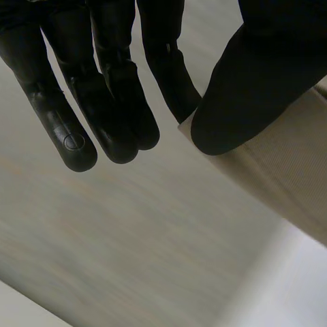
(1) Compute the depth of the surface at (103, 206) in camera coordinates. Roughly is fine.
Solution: About 58 cm.
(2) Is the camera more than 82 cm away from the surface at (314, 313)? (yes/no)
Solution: No.
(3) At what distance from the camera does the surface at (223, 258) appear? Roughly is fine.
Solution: Roughly 59 cm from the viewpoint.
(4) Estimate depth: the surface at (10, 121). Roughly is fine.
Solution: It's about 56 cm away.
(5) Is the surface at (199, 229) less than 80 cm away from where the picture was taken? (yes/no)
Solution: Yes.
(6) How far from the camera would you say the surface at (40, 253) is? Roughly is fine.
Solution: I'd estimate 57 cm.
